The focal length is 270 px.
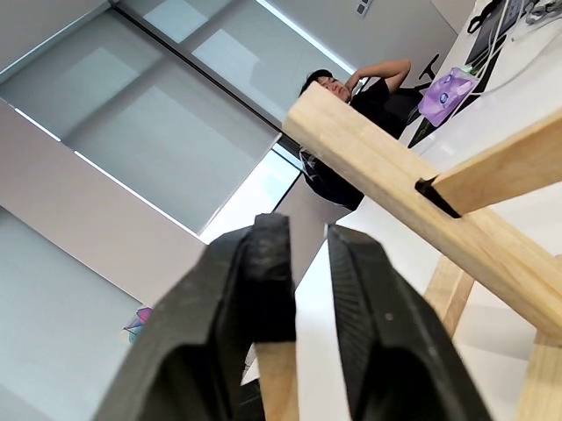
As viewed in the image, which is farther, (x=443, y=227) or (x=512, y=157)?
(x=443, y=227)

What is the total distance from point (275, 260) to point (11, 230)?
2.085 metres

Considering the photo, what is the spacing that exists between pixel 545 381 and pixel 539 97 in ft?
1.302

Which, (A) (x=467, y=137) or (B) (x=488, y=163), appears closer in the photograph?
(B) (x=488, y=163)

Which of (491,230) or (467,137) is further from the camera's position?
(467,137)

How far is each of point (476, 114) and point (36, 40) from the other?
2.332 metres

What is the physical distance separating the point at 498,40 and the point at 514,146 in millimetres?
844

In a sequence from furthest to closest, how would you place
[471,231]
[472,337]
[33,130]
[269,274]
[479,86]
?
1. [33,130]
2. [479,86]
3. [472,337]
4. [471,231]
5. [269,274]

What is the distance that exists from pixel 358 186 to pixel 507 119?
39.5 centimetres

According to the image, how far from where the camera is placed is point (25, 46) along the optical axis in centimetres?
153.5

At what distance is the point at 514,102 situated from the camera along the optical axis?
1.367 feet

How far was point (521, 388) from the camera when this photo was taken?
171 mm

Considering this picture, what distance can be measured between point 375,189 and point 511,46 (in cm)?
70.9

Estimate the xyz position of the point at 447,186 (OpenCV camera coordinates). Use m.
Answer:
(0.086, -0.020, 0.141)

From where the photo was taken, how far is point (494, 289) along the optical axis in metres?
0.152

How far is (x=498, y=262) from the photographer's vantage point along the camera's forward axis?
14.6 centimetres

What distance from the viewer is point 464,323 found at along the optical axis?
0.242 metres

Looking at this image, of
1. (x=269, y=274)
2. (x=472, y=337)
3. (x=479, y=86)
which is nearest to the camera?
(x=269, y=274)

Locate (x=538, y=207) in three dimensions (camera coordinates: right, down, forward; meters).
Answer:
(0.240, -0.015, 0.251)

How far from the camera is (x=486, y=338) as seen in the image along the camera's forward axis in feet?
0.705

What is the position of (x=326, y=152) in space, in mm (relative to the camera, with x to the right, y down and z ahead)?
(26, -44, 165)

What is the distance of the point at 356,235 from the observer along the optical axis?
0.272ft

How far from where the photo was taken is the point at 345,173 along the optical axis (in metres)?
0.167
